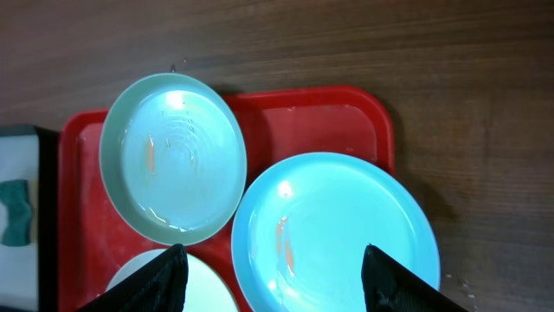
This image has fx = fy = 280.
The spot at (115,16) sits 36.4 centimeters from the camera.
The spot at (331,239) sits 26.8 centimeters from the camera.
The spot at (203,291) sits 30.2 centimeters from the camera.
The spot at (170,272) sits 7.9 centimeters from the camera.
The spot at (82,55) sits 37.7 centimeters from the camera.
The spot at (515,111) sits 23.6 centimeters from the camera.
